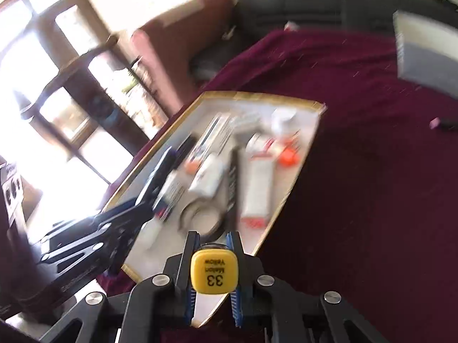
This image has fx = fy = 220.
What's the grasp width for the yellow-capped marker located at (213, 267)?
0.7 in.
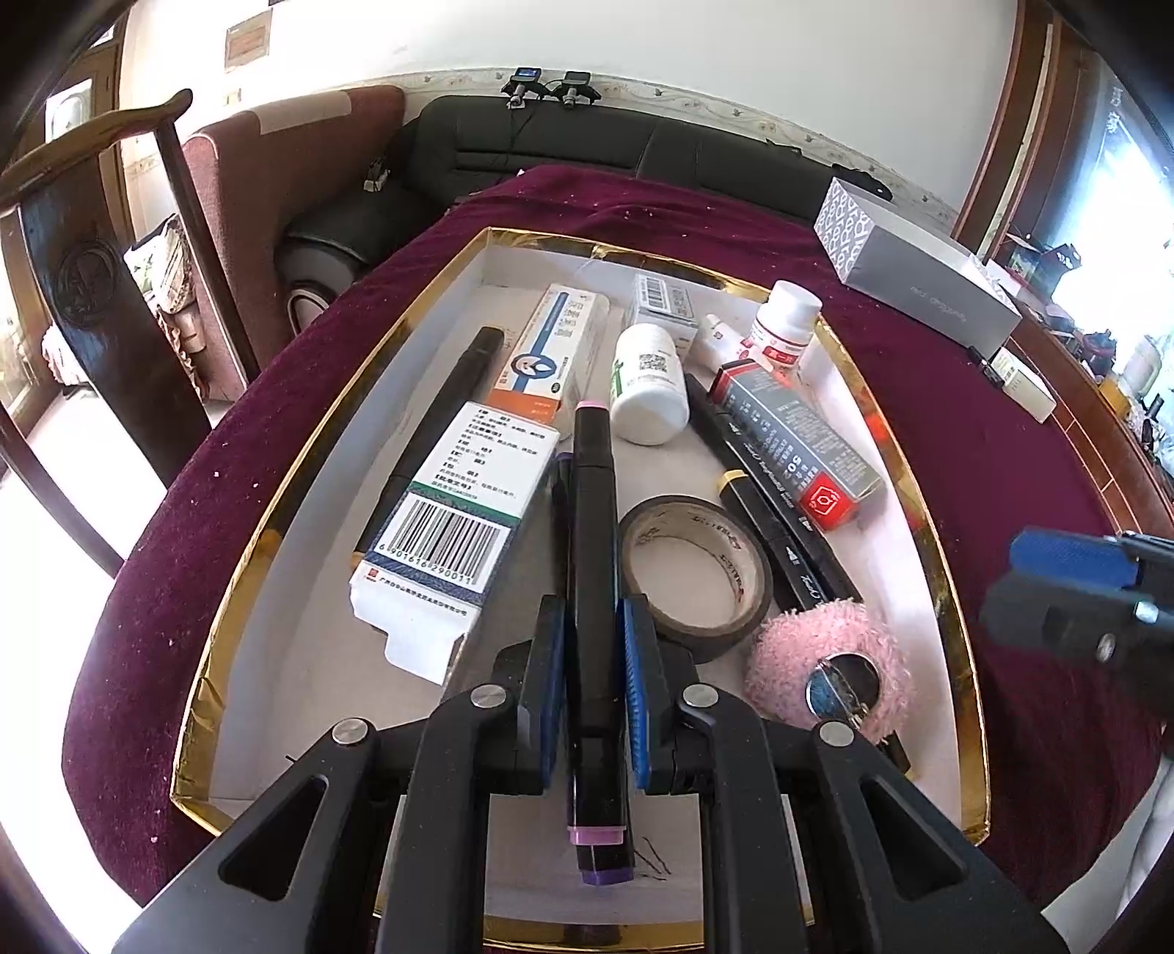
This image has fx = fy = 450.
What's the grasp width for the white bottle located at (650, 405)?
1.2 in.
